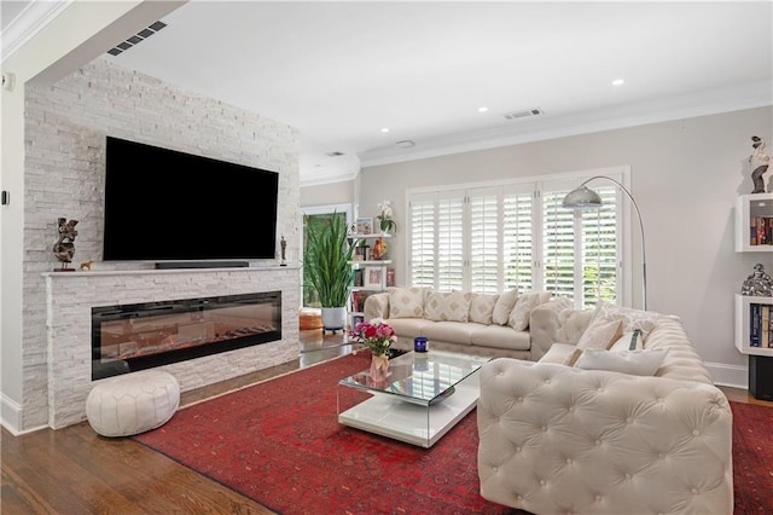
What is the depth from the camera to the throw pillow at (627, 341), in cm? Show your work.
Opposite edges: (610, 348), (643, 346)
Physical size across the view ~ 20.6 cm
Size in the image = sqrt((643 - 610)**2 + (348 - 346)**2) = 33 px
Focal length ~ 410 px
Distance from the camera = focal length * physical size / size in the image = 410 * 20.6 / 33 = 255.9 cm
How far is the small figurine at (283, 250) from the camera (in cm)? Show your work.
Opposite edges: (283, 235), (283, 266)
Physical size across the view ~ 37.6 cm
Size in the image = 266 - 235 = 31 px
Distance from the camera = focal length * physical size / size in the image = 410 * 37.6 / 31 = 497.3 cm
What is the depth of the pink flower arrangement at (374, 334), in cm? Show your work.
Opposite edges: (351, 337), (397, 337)
Physical size across the view ~ 35.9 cm
Size in the image = 397 - 351 = 46 px
Distance from the camera = focal length * physical size / size in the image = 410 * 35.9 / 46 = 320.0 cm
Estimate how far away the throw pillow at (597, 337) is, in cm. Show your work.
Opposite edges: (580, 337), (622, 334)
Physical size across the view ~ 29.9 cm
Size in the image = sqrt((622 - 580)**2 + (337 - 334)**2) = 42 px
Distance from the camera = focal length * physical size / size in the image = 410 * 29.9 / 42 = 291.9 cm
